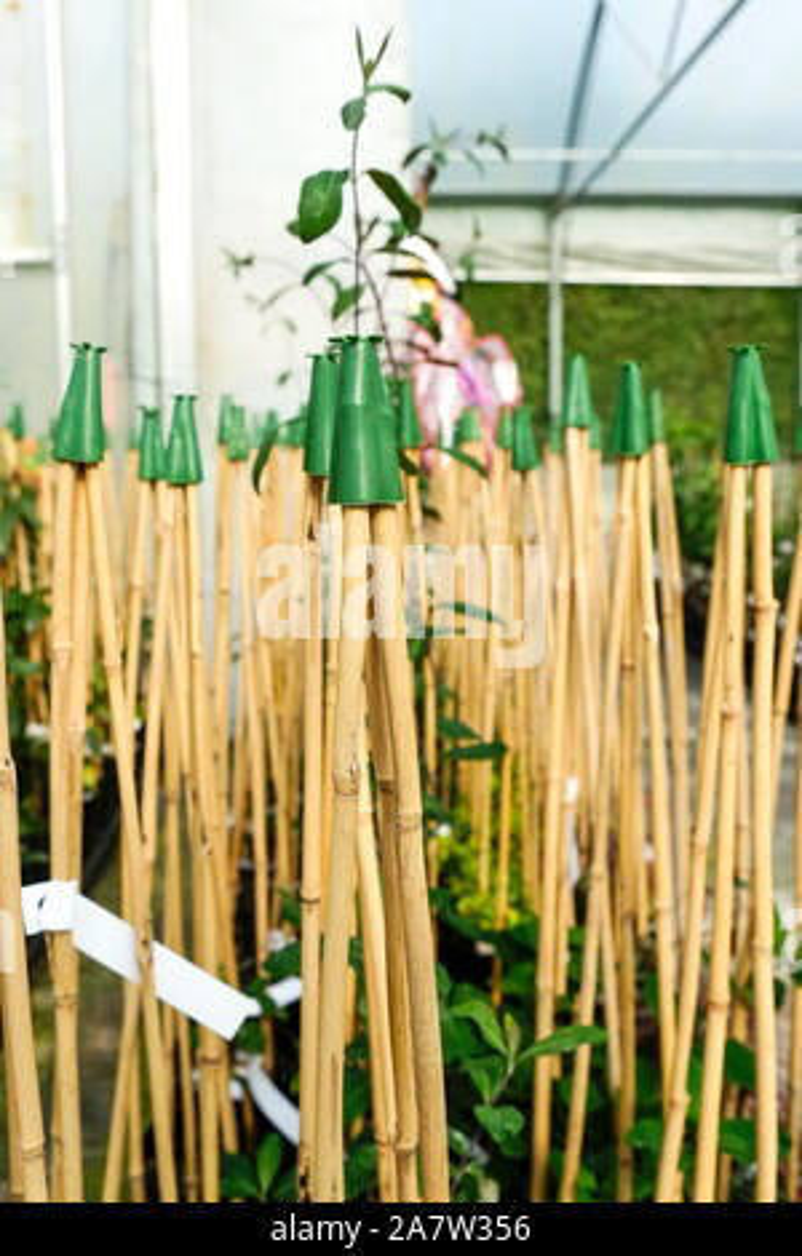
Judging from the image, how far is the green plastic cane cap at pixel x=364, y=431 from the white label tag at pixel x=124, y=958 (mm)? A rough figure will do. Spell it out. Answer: four hundred twelve millimetres
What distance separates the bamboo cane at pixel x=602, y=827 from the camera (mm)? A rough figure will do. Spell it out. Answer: one thousand three hundred forty-six millimetres
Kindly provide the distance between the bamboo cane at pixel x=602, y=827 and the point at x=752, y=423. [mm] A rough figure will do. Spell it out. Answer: three hundred thirty-one millimetres
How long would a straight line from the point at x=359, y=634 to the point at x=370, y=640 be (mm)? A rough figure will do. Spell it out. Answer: sixteen millimetres
